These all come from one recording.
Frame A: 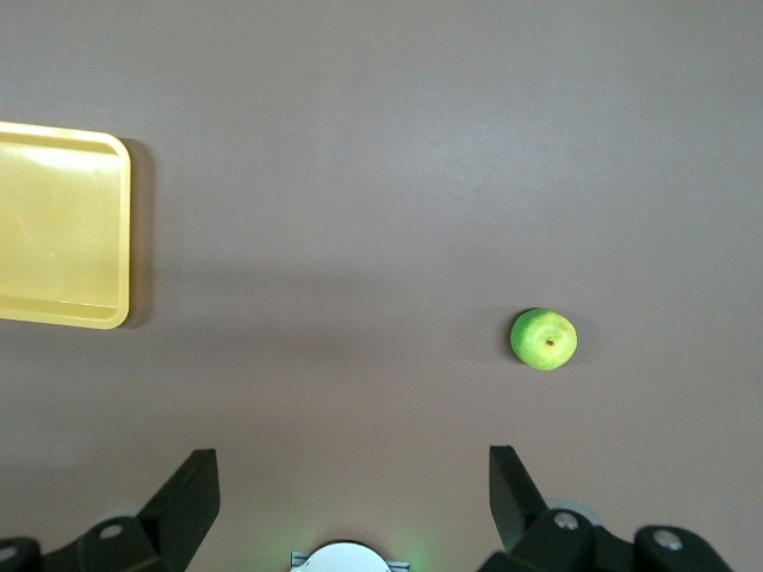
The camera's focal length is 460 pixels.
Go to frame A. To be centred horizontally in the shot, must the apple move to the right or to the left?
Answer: left
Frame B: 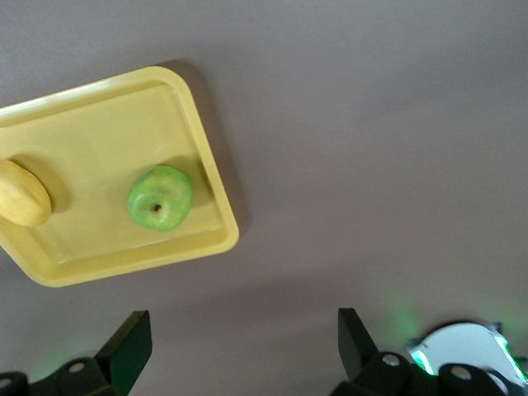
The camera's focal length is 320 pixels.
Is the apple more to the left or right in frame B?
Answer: left
